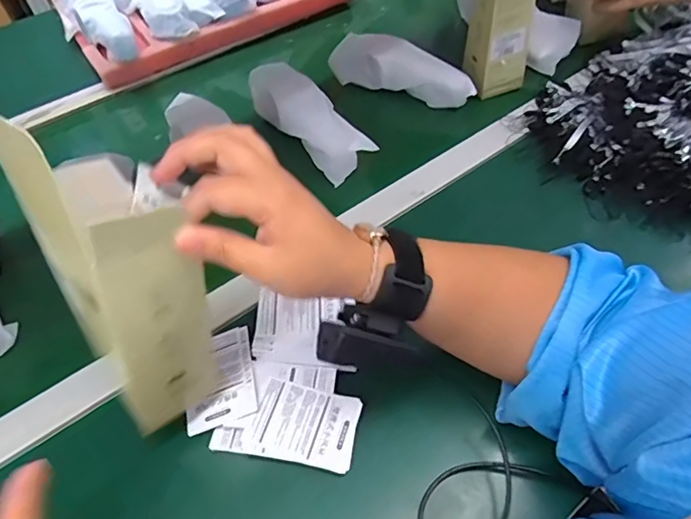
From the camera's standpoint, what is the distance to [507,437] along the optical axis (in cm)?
37.7

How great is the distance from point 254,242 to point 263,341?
16.6 cm

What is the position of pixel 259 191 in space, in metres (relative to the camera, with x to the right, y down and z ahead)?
(-0.046, -0.037, 0.264)

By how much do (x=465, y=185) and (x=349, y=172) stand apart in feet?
0.484

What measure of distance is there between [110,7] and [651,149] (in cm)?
77.3

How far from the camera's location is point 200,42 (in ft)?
2.465

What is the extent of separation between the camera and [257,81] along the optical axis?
62.8cm

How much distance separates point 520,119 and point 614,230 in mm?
185

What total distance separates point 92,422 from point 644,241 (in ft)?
1.835

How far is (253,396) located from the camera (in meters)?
0.400

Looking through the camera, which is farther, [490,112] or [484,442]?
[490,112]

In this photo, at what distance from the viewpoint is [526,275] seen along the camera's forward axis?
1.119 ft

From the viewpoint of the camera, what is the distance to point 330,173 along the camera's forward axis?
1.909 feet

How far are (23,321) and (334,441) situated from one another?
1.094 ft

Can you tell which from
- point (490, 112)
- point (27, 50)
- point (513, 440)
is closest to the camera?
point (513, 440)

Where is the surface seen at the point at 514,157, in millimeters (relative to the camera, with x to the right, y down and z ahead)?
(204, -123, 588)

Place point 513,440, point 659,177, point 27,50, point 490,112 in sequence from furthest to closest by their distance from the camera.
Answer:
point 27,50 → point 490,112 → point 659,177 → point 513,440

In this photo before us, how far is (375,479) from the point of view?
38.7 cm

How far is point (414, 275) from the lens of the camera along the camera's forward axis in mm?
306

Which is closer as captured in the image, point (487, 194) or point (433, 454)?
point (433, 454)

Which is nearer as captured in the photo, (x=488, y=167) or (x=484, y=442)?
(x=484, y=442)

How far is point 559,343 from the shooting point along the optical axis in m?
0.325

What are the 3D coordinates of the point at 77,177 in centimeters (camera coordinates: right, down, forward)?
(-15.0, -4.6, 27.5)
